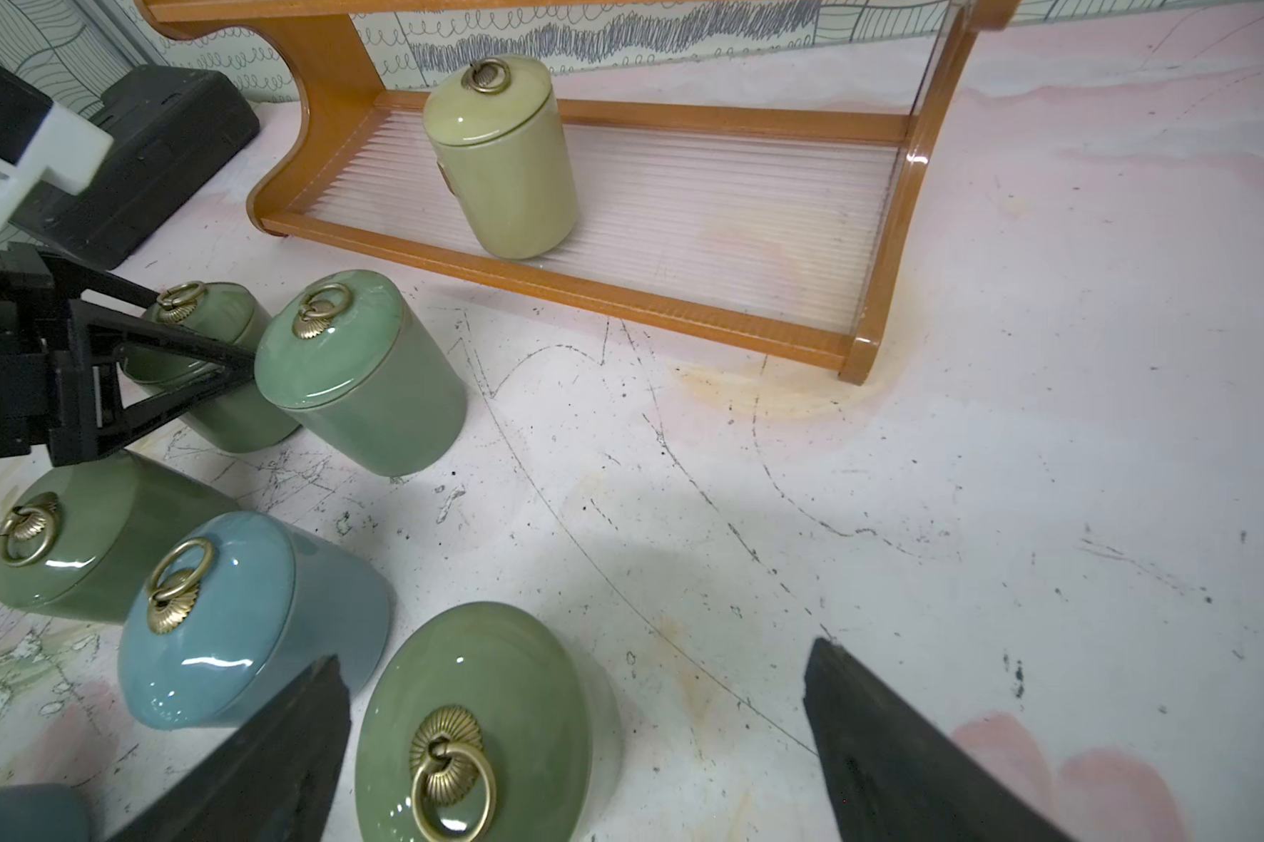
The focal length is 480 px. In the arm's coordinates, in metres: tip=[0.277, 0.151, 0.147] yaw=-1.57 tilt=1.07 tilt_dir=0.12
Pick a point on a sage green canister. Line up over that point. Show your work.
Sage green canister: pixel (491, 733)
Going straight down, the gripper lands at: (642, 719)
Offset right in the image ≈ -0.035 m
Offset up in the image ≈ -0.008 m
Image right, in the arm's axes = (cos(yaw), sin(yaw)) = (cos(-1.57), sin(-1.57)) = (0.001, -1.000)
Image up, in the arm's axes = (-sin(yaw), cos(yaw)) = (1.000, 0.001)
Move = offset right * image right + offset up * image up = -0.035 * (0.001, -1.000) + (-0.008) * (1.000, 0.001) = (-0.008, 0.035) m
Target = tip + move = (0.277, 0.151) + (-0.008, 0.035) = (0.269, 0.186) m
Distance to move = sqrt((-0.008)^2 + 0.035^2) = 0.036 m
Lined up before the move (within 0.02 m)? 0.036 >= 0.02, so no
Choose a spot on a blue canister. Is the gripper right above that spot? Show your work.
Blue canister: pixel (254, 599)
Going straight down, the gripper lands at: (642, 719)
Offset right in the image ≈ -0.134 m
Offset up in the image ≈ 0.031 m
Image right, in the arm's axes = (cos(yaw), sin(yaw)) = (cos(-1.57), sin(-1.57)) = (0.001, -1.000)
Image up, in the arm's axes = (-sin(yaw), cos(yaw)) = (1.000, 0.001)
Move = offset right * image right + offset up * image up = -0.134 * (0.001, -1.000) + 0.031 * (1.000, 0.001) = (0.031, 0.134) m
Target = tip + move = (0.277, 0.151) + (0.031, 0.134) = (0.308, 0.285) m
Distance to move = sqrt(0.031^2 + 0.134^2) = 0.138 m
Lined up (within 0.02 m)? 0.138 >= 0.02, so no
